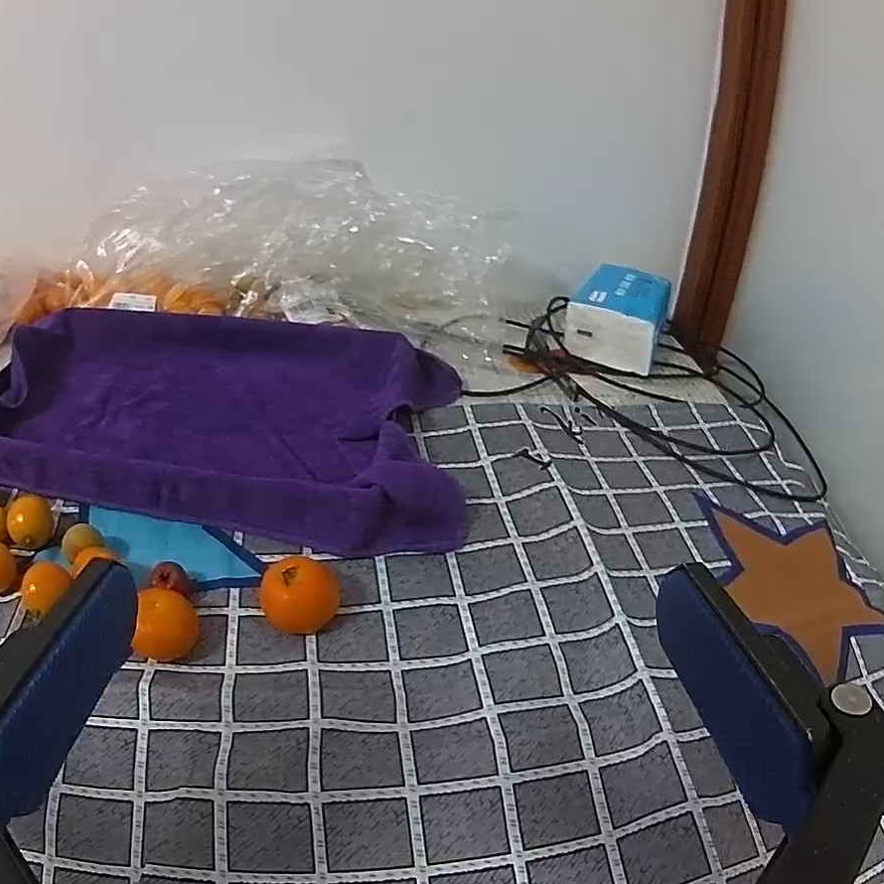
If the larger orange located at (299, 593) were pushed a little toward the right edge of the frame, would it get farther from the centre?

no

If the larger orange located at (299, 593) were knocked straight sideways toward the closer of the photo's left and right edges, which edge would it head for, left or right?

left

